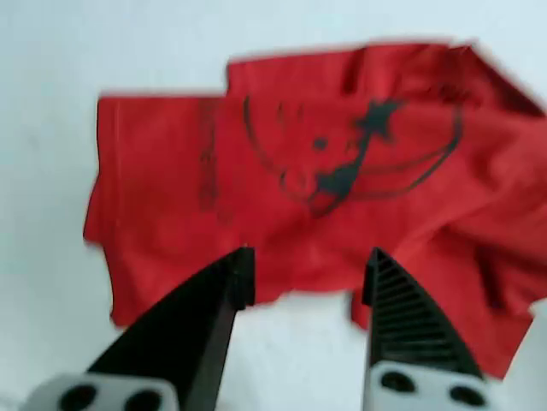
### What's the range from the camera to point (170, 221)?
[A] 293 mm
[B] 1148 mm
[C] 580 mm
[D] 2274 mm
A

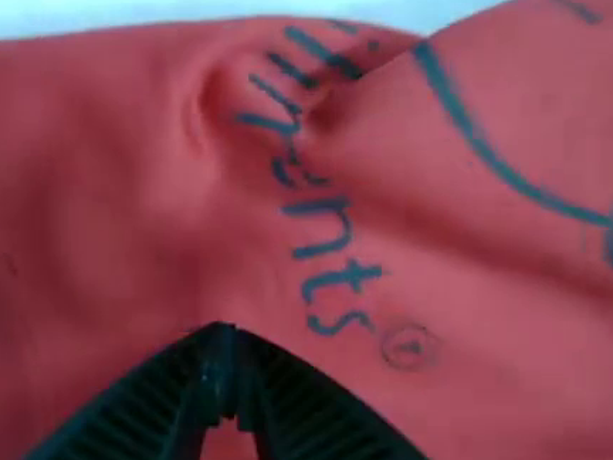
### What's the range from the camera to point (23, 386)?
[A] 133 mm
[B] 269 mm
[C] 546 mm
A

